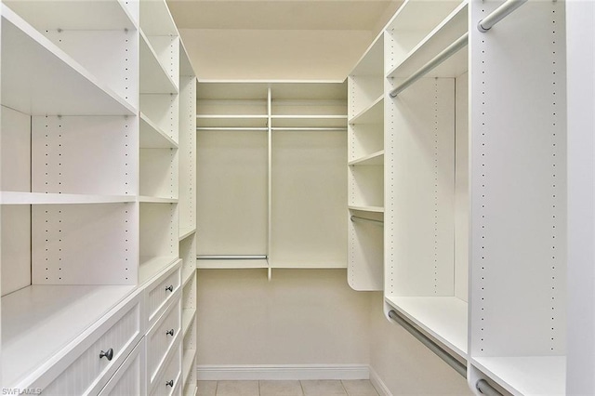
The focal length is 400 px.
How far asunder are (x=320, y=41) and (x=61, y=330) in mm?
2799

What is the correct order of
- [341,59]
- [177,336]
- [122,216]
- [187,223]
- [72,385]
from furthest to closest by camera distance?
[341,59]
[187,223]
[177,336]
[122,216]
[72,385]

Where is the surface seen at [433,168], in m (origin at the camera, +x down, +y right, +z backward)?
(-0.14, 0.65, -1.94)

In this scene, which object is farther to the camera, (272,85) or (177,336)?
(272,85)

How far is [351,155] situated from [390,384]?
1.55 meters

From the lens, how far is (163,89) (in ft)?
6.92

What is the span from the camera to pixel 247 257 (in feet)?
10.4

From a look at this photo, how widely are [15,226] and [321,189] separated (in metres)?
2.18

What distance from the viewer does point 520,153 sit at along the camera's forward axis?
3.86 feet

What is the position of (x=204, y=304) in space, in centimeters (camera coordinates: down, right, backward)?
(83, -72, -316)

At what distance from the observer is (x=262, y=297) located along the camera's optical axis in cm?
318

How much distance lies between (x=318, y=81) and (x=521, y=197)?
1.93 m

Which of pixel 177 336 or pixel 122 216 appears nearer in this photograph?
pixel 122 216

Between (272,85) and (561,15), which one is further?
(272,85)

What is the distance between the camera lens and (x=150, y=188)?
87.2 inches

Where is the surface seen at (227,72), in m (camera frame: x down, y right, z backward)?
(-0.99, -0.55, -3.17)

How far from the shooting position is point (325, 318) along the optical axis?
320 centimetres

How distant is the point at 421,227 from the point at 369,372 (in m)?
1.75

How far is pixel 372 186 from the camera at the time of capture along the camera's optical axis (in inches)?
106

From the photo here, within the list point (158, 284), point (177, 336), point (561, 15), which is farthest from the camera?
point (177, 336)

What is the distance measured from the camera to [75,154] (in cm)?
139

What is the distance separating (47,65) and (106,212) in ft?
2.01

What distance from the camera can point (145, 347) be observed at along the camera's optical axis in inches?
57.4
